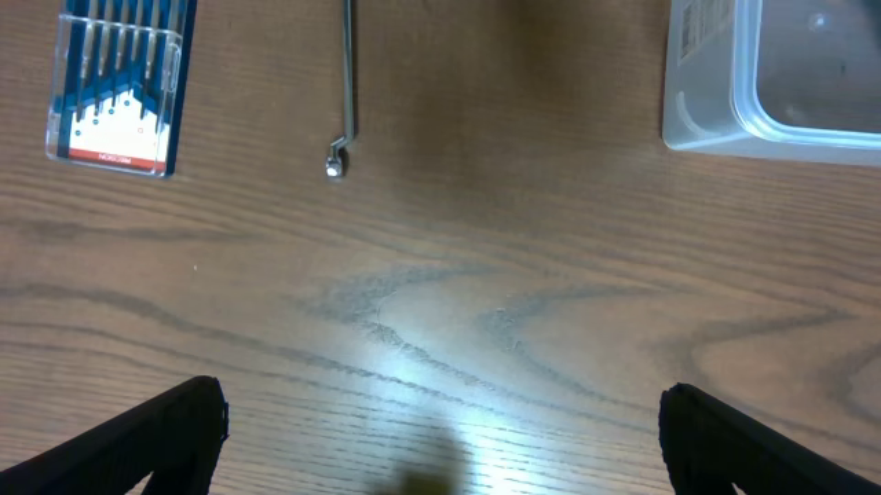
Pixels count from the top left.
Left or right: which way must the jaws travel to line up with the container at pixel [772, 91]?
right
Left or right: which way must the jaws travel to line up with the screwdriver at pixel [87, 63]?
left
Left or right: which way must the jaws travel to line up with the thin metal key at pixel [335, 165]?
left
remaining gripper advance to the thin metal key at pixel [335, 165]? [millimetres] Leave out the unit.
192
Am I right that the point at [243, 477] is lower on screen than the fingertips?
yes
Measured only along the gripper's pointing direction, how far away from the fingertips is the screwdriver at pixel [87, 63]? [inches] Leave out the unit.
8.7
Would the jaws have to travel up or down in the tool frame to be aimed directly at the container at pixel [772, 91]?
up
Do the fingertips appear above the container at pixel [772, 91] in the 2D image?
no
